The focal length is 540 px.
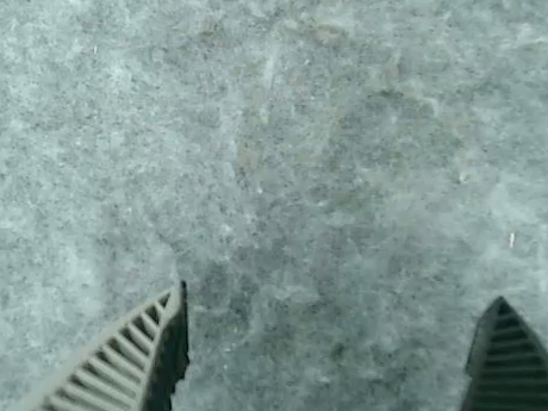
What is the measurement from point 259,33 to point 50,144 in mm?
62

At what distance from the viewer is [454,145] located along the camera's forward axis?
0.143 m

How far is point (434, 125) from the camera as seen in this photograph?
0.147 m

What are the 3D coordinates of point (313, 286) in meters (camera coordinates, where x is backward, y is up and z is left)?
(-0.138, -0.021, -0.010)

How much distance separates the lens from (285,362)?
0.133 m

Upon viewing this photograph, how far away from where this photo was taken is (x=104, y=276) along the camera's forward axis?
133 mm

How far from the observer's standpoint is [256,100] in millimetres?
144

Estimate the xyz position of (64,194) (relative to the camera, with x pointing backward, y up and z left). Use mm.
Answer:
(-136, 3, 54)

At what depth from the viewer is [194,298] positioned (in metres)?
0.135

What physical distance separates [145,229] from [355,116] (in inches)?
2.45

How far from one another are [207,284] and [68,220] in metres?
0.039

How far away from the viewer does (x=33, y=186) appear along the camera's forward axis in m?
0.136

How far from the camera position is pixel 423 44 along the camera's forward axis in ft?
0.493

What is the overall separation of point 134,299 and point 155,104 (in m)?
0.051

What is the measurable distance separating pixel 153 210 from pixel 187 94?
32 millimetres

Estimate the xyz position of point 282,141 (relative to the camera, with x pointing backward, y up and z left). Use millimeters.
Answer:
(-142, 17, -2)

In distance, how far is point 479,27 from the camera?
0.153 metres

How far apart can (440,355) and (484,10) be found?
0.306 feet
